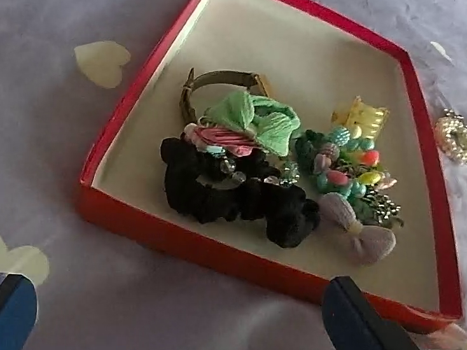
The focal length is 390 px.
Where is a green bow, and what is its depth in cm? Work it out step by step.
Position in the image: (266, 121)
Edges: (220, 100), (290, 135)
Size in the image = sqrt((290 - 220)^2 + (135 - 100)^2) = 78 px
Physical size ≈ 4.1 cm
Distance from the camera = focal length * physical size / size in the image = 390 * 4.1 / 78 = 20.5 cm
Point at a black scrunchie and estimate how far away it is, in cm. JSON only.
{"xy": [291, 216], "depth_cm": 18.1}
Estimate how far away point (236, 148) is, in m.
0.204
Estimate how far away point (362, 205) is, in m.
0.212
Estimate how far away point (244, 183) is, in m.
0.189
